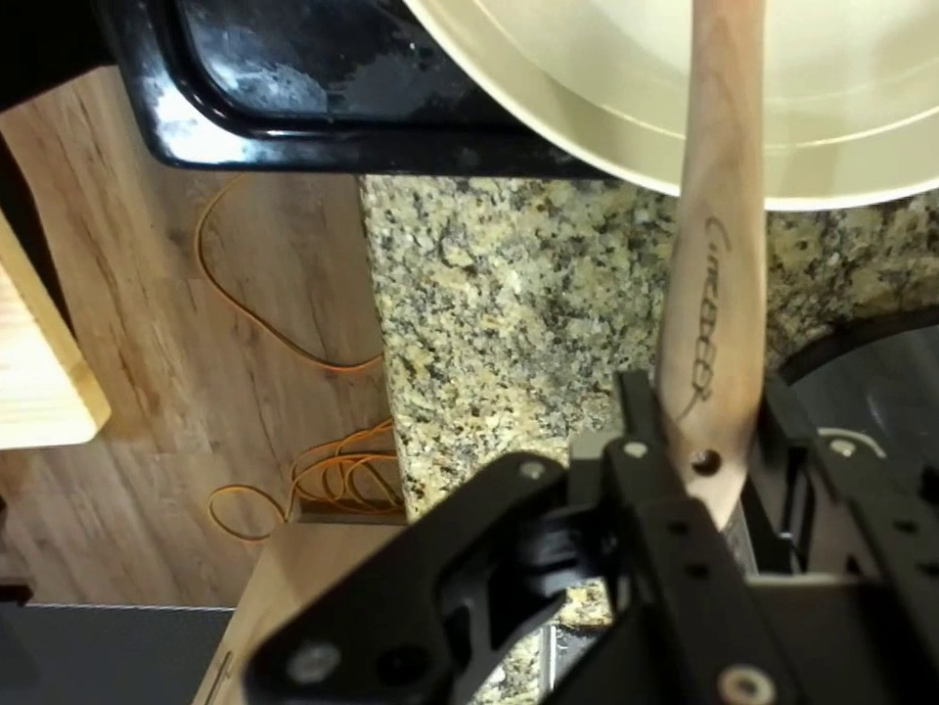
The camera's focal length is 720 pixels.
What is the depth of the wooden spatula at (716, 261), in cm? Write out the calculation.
True size ≈ 2.0 cm
Endpoints: (672, 259), (765, 264)
Apparent size = √((765 - 672)² + (264 - 259)²) = 93 px
Depth = focal length · true size / apparent size = 720 · 2.0 / 93 = 15.5 cm
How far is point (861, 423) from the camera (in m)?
0.333
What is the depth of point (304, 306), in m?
1.442
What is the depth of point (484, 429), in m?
0.460
